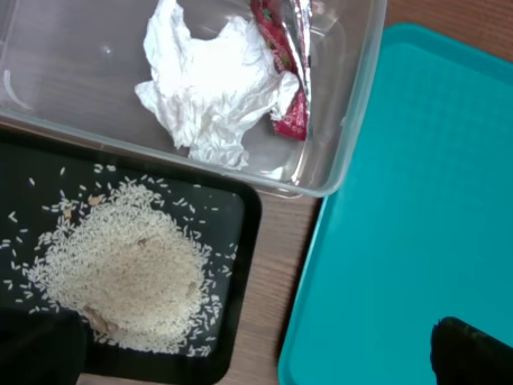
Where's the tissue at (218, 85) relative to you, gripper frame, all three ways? Head 1.5 in to the left, 0.9 in up and 10.6 in forward.
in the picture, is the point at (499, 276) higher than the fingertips Yes.
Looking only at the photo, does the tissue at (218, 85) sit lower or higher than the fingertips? In the photo, the tissue at (218, 85) appears higher than the fingertips.
